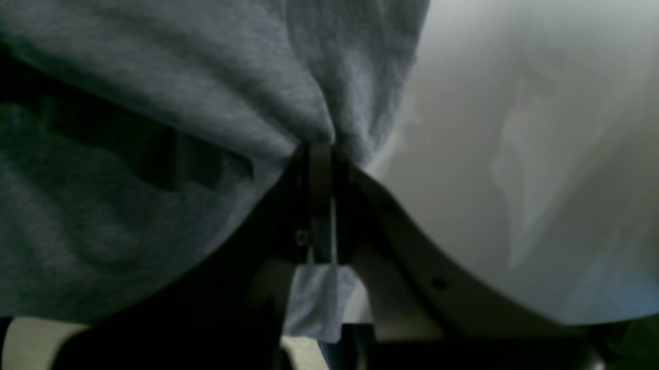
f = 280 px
farther one between the surface at (529, 201) and the surface at (421, 95): The surface at (529, 201).
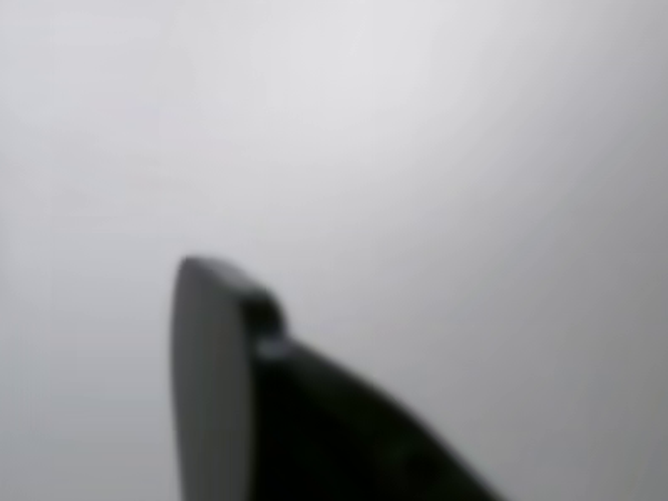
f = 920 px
farther one between the surface at (71, 463) and the surface at (508, 324): The surface at (508, 324).
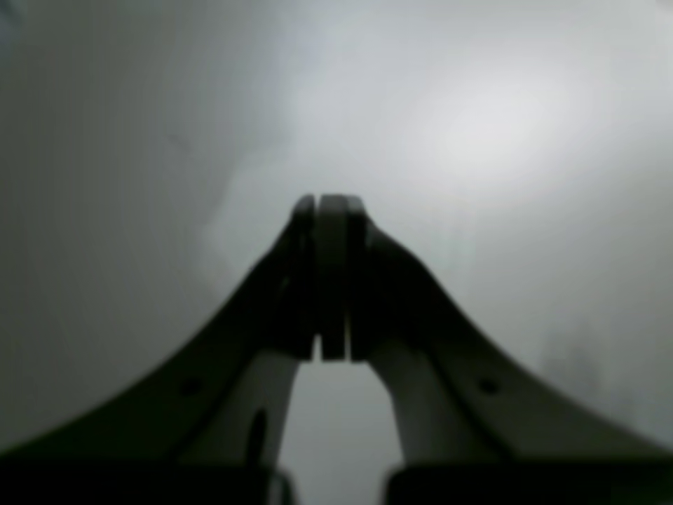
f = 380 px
farther one between the surface at (558, 59) and the surface at (331, 52): The surface at (558, 59).
